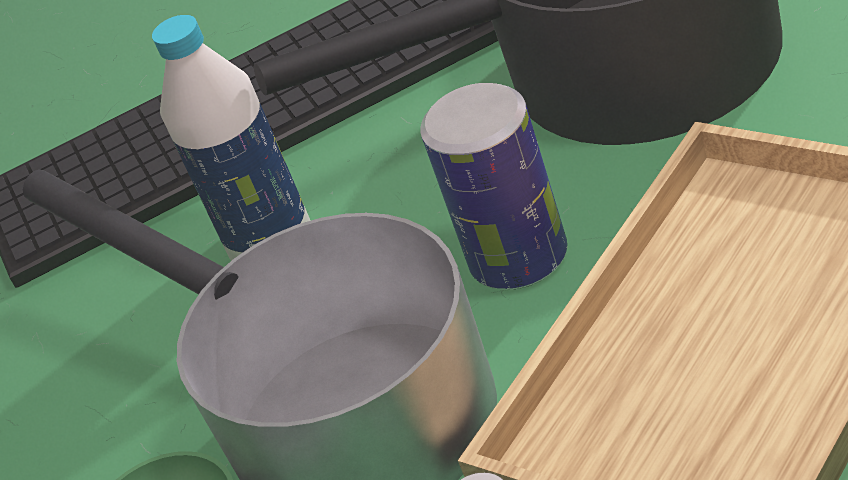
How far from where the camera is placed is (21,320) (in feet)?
3.960

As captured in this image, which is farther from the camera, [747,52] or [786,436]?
[747,52]

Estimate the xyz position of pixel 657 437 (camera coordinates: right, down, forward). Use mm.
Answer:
(131, 111, 961)

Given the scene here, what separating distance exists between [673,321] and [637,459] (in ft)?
0.350

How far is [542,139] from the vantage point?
119.4 centimetres

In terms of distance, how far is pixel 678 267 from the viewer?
41.63 inches

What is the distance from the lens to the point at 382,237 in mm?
1038

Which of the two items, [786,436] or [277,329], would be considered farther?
[277,329]

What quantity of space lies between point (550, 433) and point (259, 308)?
0.661ft

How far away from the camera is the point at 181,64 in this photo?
3.564 feet

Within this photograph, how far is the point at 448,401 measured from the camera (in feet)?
3.125

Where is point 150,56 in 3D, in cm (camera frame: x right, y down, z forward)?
(-22.7, -15.3, 142.2)

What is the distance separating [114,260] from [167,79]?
18.6 centimetres

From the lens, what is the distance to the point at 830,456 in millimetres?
892

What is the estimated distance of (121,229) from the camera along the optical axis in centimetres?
106.7

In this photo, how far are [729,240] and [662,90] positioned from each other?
0.124 metres

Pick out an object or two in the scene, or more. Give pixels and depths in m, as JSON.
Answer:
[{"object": "bottle", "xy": [224, 140], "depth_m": 1.105}, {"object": "can", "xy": [495, 185], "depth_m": 1.027}]

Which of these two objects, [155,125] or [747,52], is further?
[155,125]
